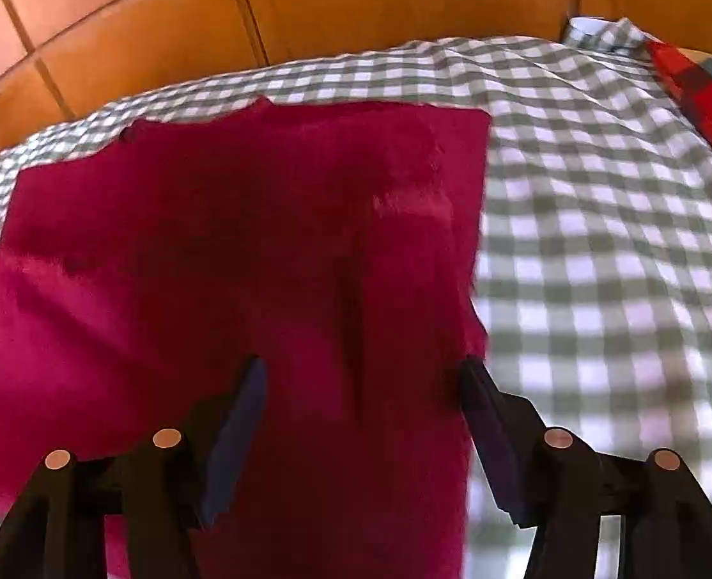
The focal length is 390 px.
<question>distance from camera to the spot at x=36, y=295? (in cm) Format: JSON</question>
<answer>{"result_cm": 18.4}</answer>
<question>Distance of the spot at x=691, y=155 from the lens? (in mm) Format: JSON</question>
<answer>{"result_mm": 198}</answer>
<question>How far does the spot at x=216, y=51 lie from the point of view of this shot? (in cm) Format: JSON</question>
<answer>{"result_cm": 42.7}</answer>
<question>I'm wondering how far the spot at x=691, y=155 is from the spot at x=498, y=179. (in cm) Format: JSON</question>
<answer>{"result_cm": 16.3}</answer>
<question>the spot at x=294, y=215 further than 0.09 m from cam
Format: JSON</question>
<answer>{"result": true}</answer>
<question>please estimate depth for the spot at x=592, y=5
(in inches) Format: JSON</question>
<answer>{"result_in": 12.3}</answer>
